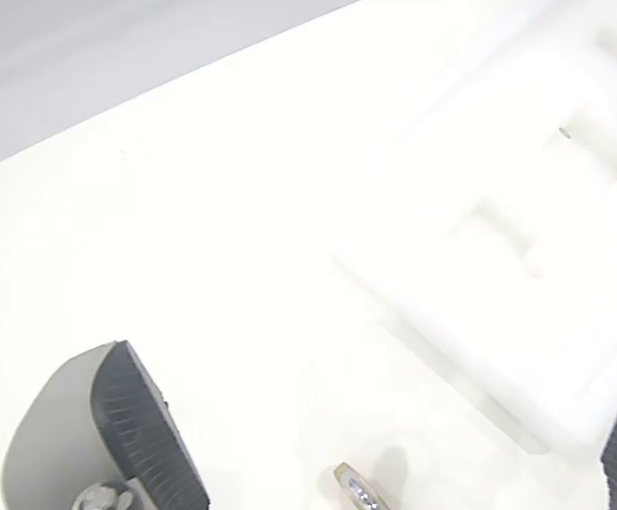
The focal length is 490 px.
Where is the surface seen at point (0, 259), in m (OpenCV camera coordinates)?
(-0.176, 0.003, 0.306)

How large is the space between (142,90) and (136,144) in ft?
3.776

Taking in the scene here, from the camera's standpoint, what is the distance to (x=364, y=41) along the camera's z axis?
1.204 ft

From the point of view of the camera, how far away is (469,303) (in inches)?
9.83

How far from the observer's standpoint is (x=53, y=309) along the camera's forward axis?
292mm

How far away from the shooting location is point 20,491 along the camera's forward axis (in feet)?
0.262

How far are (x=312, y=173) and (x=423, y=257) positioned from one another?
0.098m

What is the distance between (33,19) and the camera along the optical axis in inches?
59.40

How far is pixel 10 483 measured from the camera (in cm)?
8.1

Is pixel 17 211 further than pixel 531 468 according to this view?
Yes

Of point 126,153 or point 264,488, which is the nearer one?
point 264,488

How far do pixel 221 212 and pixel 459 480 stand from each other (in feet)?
0.689

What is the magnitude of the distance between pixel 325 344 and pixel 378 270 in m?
0.053

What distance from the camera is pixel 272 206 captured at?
1.029ft

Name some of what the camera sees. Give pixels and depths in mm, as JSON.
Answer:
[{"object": "small metal disc", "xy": [366, 502], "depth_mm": 206}]

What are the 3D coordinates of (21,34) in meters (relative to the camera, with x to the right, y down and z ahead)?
(-0.752, -0.574, 1.485)

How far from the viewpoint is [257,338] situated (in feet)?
0.915
